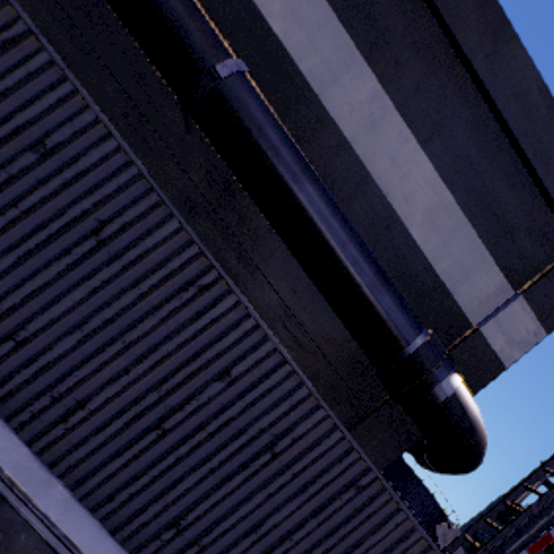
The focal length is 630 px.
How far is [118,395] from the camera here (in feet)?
19.6

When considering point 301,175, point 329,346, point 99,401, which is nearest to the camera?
point 99,401

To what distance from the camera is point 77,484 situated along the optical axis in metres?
5.86

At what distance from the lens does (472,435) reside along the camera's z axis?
9797mm

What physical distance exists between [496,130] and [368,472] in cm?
774

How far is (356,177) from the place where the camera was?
37.0ft

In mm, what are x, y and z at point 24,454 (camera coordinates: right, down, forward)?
(-2243, 1632, 5771)

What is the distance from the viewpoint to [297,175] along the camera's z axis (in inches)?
381

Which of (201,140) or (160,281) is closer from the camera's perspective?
(160,281)

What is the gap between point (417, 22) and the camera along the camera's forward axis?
1163cm

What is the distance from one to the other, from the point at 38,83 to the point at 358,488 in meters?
4.66

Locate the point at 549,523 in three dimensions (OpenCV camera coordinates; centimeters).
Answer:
(468, 419, 972)

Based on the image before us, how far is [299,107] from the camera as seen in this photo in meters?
11.3

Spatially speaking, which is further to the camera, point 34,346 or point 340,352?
point 340,352

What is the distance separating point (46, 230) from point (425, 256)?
702 centimetres

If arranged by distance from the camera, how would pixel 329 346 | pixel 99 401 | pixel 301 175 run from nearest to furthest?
pixel 99 401
pixel 301 175
pixel 329 346

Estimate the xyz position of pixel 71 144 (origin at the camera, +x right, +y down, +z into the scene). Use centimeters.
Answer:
(-174, -107, 617)

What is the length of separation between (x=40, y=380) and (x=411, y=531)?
3.91 metres

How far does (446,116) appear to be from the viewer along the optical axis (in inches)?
455

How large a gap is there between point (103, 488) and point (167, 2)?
669 cm

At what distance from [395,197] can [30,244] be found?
6886 millimetres

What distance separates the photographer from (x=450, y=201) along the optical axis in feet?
37.5

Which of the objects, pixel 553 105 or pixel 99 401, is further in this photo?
pixel 553 105
